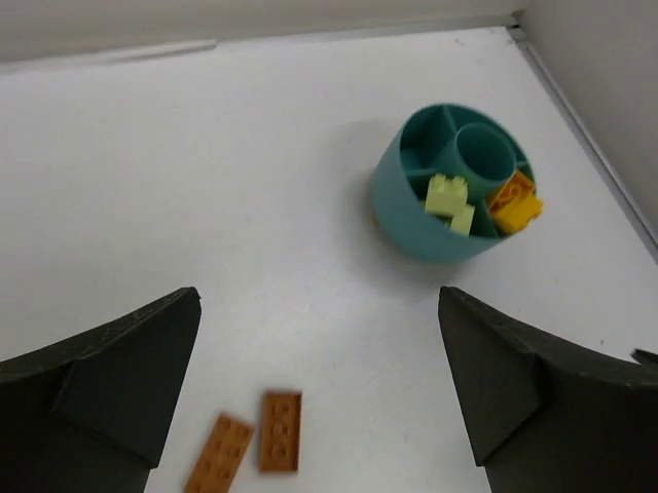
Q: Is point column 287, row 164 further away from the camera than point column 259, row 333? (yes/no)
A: yes
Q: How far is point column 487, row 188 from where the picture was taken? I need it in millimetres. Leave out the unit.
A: 353
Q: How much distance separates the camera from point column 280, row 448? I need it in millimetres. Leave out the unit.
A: 328
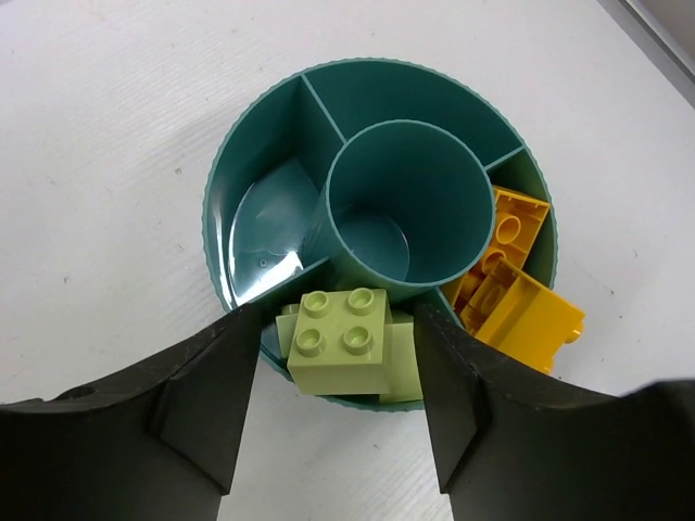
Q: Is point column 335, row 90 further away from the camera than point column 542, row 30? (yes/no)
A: no
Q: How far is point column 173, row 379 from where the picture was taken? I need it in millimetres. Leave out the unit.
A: 82
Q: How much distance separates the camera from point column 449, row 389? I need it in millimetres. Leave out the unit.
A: 96
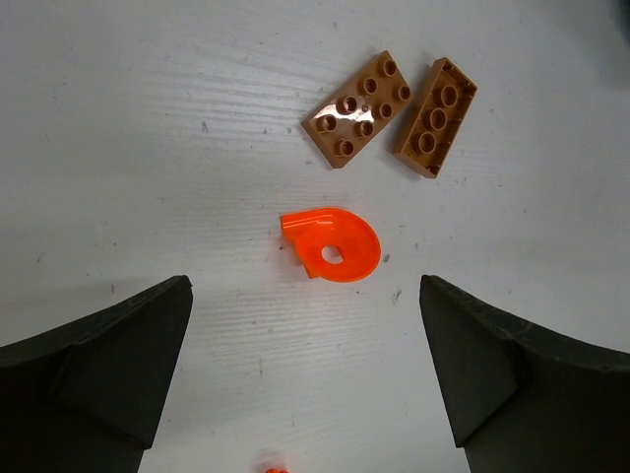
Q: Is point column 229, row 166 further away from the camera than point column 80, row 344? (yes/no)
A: yes
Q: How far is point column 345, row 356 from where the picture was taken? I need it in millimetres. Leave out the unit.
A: 241
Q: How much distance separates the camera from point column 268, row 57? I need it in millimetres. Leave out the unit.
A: 192
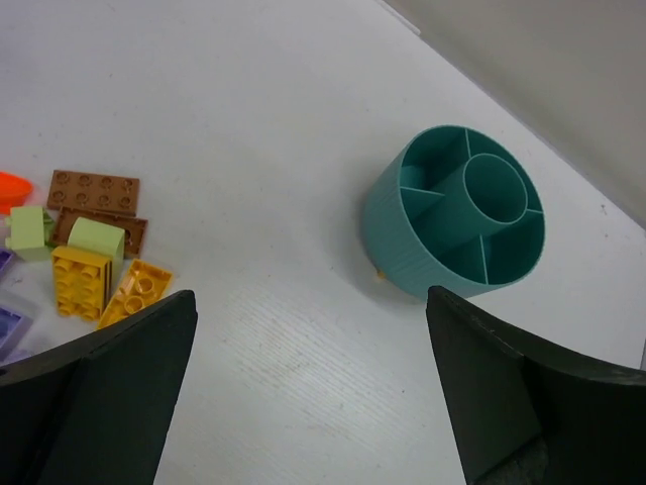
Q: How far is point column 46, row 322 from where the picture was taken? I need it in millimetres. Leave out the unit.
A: 288
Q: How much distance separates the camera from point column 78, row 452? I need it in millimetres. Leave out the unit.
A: 78
